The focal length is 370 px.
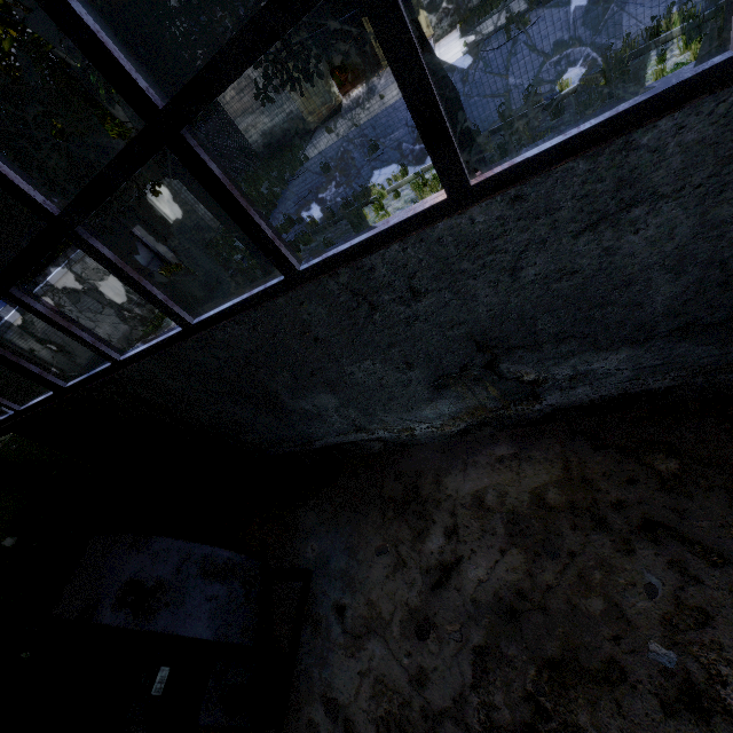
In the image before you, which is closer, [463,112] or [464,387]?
[464,387]

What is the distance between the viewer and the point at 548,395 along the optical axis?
3.48m

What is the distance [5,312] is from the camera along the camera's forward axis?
14.3 m

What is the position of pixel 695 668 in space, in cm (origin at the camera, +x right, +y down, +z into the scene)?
(213, 196, 238)

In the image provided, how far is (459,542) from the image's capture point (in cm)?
361

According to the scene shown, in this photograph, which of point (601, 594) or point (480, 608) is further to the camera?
point (480, 608)

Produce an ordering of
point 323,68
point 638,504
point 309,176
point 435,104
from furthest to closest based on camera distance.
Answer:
point 323,68
point 309,176
point 638,504
point 435,104

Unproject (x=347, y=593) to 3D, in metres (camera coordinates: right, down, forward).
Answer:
(-0.20, 2.42, 3.91)

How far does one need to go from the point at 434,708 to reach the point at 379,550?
1.33 metres

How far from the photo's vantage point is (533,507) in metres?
3.45

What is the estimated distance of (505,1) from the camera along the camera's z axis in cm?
1588

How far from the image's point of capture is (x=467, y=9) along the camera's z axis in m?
17.7

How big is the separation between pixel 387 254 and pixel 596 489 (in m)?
2.76

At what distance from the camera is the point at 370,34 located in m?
18.8

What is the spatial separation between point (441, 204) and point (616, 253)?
45.1 inches

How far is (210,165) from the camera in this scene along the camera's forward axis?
2.23 m

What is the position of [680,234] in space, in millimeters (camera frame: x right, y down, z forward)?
(1848, -778, 2154)

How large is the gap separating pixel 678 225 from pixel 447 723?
386cm

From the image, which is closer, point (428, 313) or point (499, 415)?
point (428, 313)

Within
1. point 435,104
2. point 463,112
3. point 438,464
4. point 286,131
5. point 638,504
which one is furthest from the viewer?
point 286,131

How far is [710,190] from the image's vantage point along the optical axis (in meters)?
1.96

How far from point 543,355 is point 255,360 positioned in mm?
2627

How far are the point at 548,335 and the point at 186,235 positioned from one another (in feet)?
64.2
